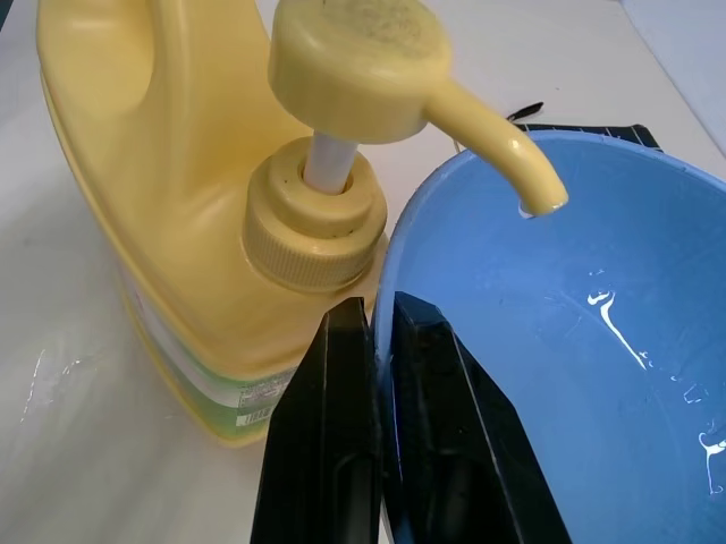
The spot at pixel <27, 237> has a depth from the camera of 24.0 cm.
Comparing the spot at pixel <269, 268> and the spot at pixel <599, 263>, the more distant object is the spot at pixel <599, 263>.
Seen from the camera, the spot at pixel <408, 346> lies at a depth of 7.5 cm.
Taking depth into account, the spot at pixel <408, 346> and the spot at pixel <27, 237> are 25.2 cm apart.
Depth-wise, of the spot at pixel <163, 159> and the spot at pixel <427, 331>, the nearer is the spot at pixel <427, 331>.
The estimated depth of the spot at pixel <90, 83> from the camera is 12.6 cm.
